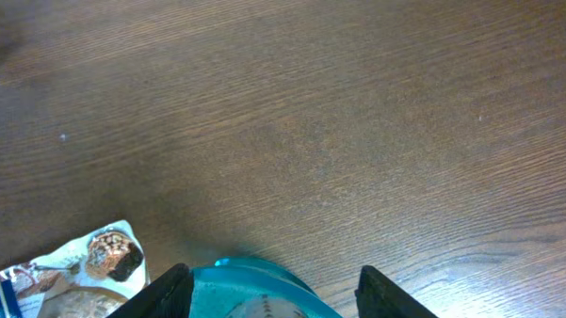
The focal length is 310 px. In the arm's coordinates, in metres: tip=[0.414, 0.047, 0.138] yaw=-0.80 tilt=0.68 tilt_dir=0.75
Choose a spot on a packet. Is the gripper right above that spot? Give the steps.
Packet: at (46, 297)
Where the gripper would land: (271, 274)
Error right in the picture ≈ -0.150 m
Error up in the picture ≈ -0.024 m
Picture right, in the arm's axes = (cos(yaw), sin(yaw)) = (cos(-0.80), sin(-0.80)) = (0.697, -0.717)
Picture up, in the arm's axes = (-sin(yaw), cos(yaw)) = (0.717, 0.697)
Move = error right · picture right + error up · picture up = -0.150 · (0.697, -0.717) + (-0.024) · (0.717, 0.697) = (-0.122, 0.091) m
New position = tip + move = (0.414, 0.047) + (-0.122, 0.091) = (0.292, 0.138) m
Distance to move = √((-0.122)² + 0.091²) = 0.152 m
Lined up (within 0.02 m)? 0.152 ≥ 0.02, so no
